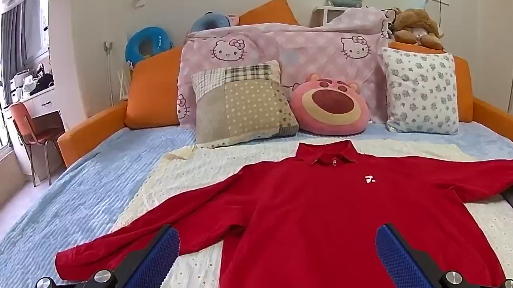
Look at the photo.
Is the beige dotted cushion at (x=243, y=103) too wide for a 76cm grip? No
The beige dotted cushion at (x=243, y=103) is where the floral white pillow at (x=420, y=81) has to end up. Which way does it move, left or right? Left
